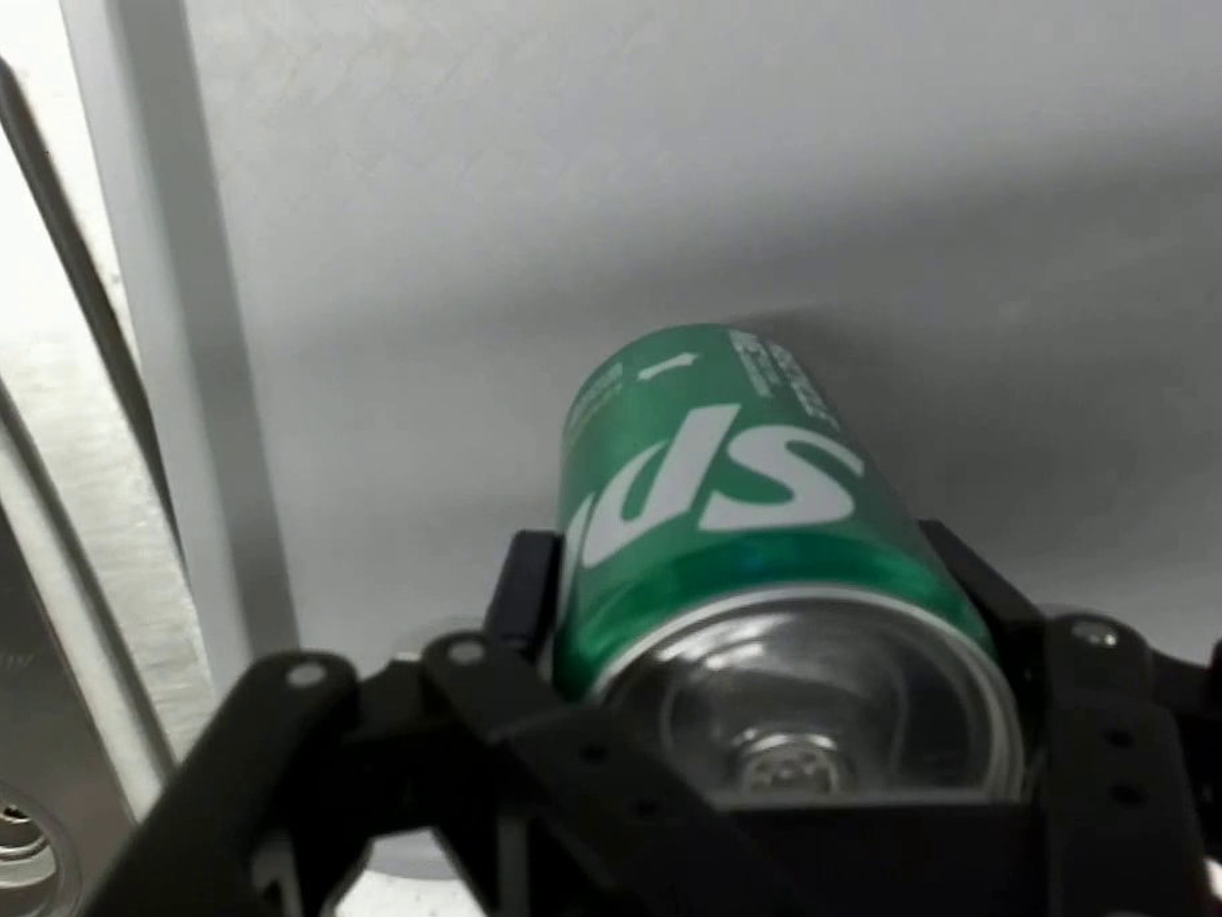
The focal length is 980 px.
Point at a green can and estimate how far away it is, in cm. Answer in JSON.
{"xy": [772, 627], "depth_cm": 12.2}
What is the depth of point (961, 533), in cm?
26.3
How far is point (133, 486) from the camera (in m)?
0.253
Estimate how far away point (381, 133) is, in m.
0.223
